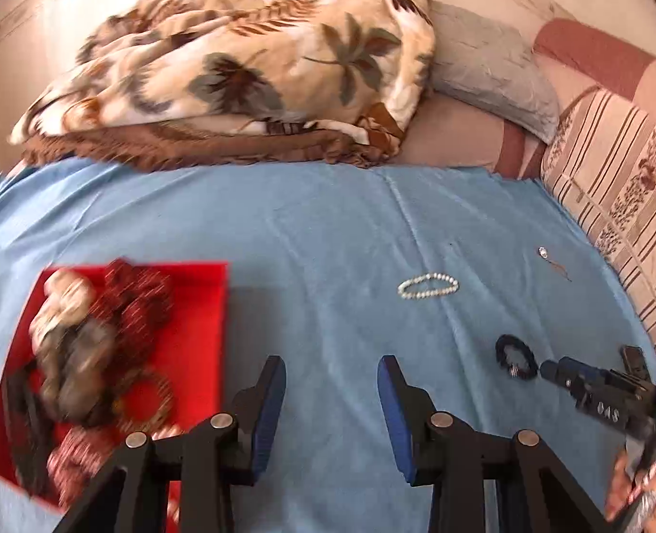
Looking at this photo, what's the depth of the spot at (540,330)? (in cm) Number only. 28.7
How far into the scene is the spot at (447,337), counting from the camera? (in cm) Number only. 27.2
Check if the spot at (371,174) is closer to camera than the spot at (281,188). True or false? false
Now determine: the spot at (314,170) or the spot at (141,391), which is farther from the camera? spot at (314,170)
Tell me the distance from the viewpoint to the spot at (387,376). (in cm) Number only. 10.0
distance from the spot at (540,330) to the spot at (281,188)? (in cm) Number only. 39.5
